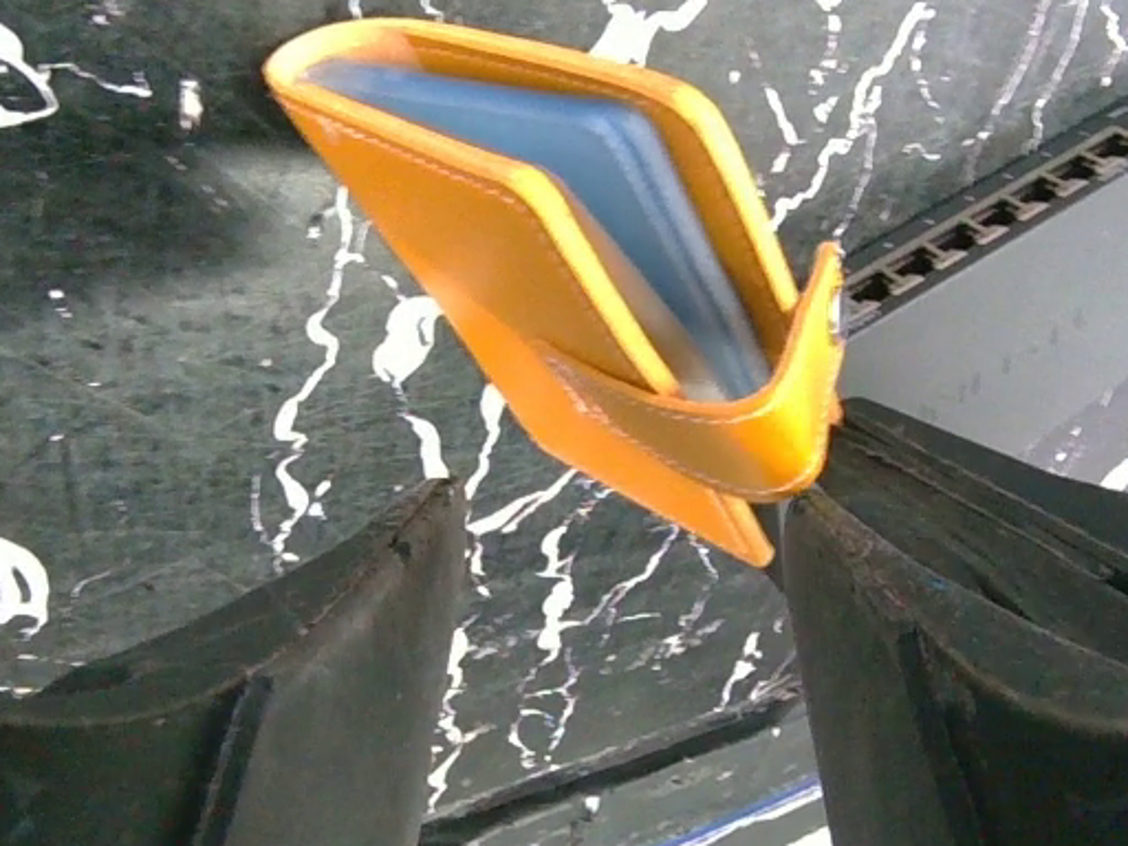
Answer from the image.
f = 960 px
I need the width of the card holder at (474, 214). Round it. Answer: around 9 centimeters
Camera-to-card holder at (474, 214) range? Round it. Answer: around 12 centimeters
